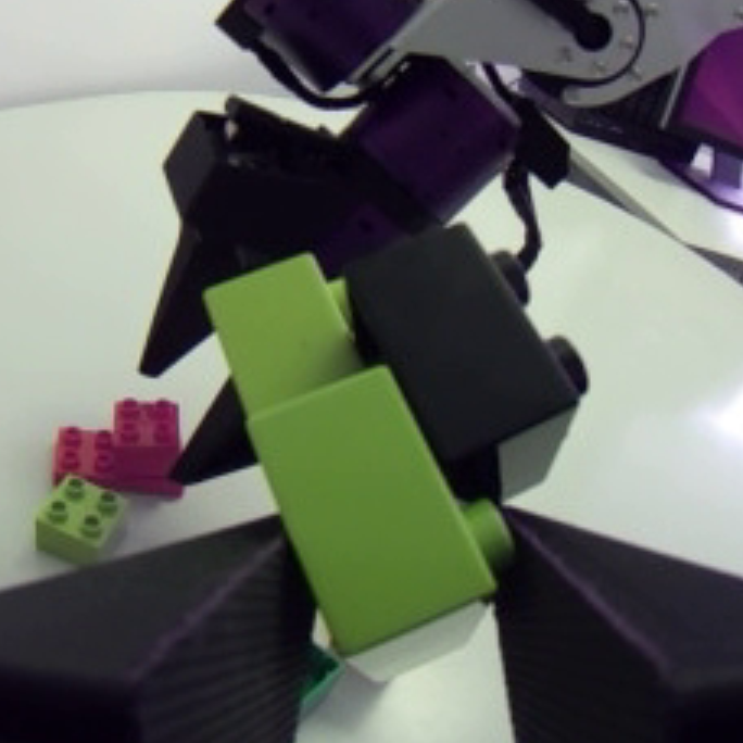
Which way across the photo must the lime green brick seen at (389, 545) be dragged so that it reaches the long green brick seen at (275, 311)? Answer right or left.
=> left
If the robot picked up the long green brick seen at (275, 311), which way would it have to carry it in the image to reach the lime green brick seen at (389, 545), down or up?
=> down
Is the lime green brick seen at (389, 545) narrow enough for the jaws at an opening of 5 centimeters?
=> Yes.
